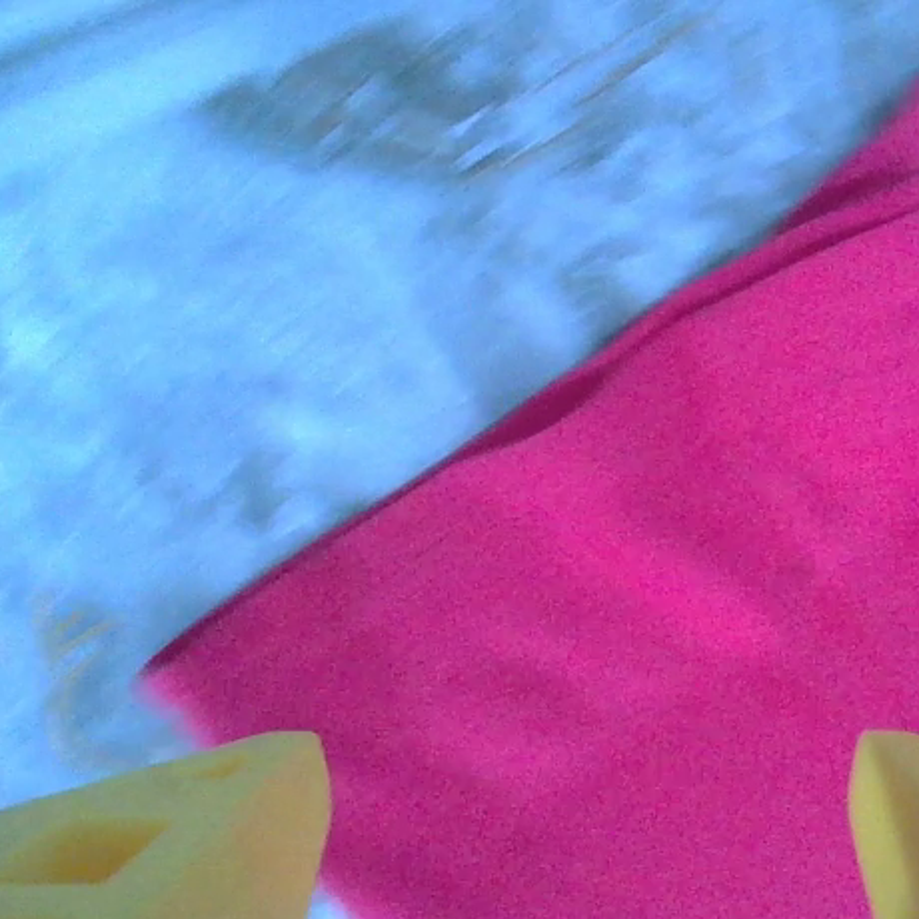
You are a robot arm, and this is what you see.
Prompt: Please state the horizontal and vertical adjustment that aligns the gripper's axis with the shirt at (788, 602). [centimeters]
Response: right by 5.8 cm / down by 5.7 cm

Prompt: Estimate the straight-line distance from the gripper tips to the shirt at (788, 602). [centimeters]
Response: 14.6 cm

